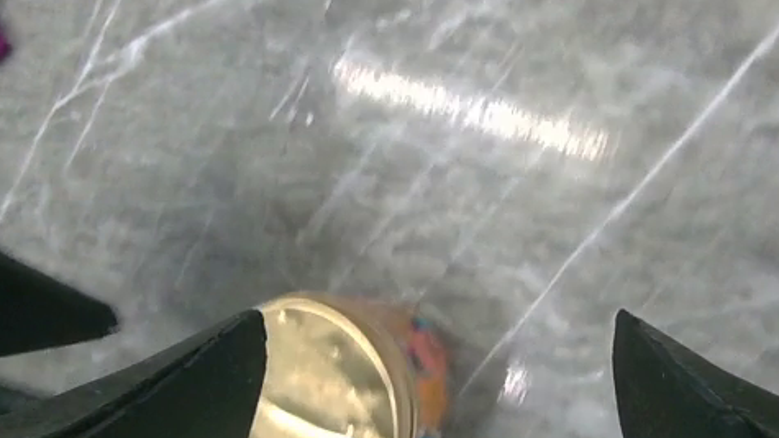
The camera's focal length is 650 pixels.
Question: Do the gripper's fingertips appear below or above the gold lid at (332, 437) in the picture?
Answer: above

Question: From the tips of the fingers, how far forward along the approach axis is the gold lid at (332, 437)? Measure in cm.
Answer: roughly 1.2 centimeters

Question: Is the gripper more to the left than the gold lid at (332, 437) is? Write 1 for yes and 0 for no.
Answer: 0

